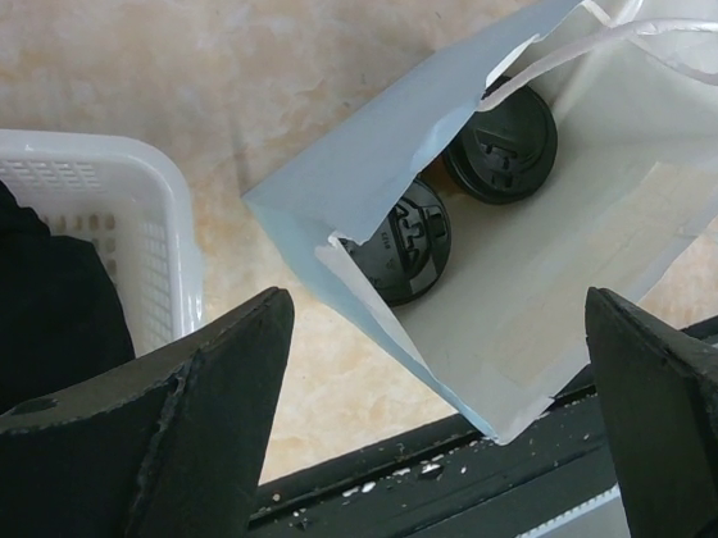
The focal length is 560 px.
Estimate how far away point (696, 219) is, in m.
0.265
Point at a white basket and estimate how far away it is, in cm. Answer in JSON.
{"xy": [101, 185], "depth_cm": 34.0}
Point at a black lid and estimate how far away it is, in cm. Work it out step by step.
Location: (501, 150)
Edge pixels: (466, 190), (549, 108)
Size in pixels = sqrt((549 - 466)^2 + (190 - 108)^2) = 117 px
Actual size: about 8.5 cm
Depth = focal length * actual size / size in pixels = 560 * 8.5 / 117 = 40.7 cm
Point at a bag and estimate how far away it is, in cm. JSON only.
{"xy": [660, 101], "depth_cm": 31.0}
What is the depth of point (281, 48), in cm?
42.7
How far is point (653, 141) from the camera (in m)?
0.332
